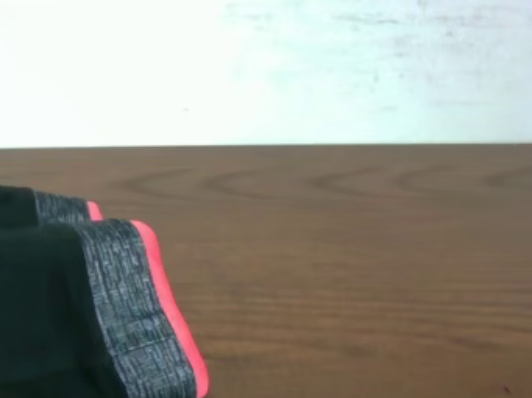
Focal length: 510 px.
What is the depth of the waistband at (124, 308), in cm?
26.8
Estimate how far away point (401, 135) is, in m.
0.623
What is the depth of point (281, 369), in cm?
32.4
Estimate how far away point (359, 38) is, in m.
0.562
